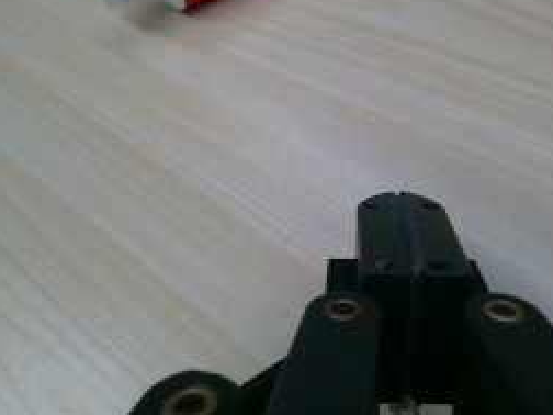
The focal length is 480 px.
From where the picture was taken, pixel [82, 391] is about 137 mm away.
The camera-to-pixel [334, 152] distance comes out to 154 mm.
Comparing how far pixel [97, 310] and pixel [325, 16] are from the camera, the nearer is pixel [97, 310].
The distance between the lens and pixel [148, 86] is 190 mm.
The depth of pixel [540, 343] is 59 mm.
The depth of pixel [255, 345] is 130 mm.
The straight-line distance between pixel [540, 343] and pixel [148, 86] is 167 mm.
